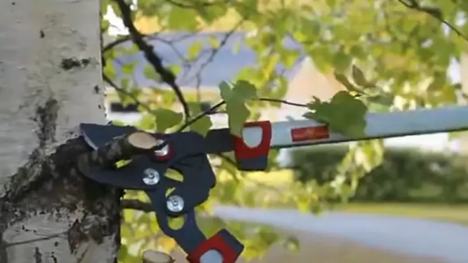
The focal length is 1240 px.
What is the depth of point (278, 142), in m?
1.55
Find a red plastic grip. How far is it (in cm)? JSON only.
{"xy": [257, 149], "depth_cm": 153.4}
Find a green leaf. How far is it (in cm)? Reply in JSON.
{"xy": [340, 114], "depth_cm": 156.4}
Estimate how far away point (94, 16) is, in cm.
151.9
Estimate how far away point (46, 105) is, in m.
1.49
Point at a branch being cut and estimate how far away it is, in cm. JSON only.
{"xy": [119, 150], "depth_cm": 144.5}
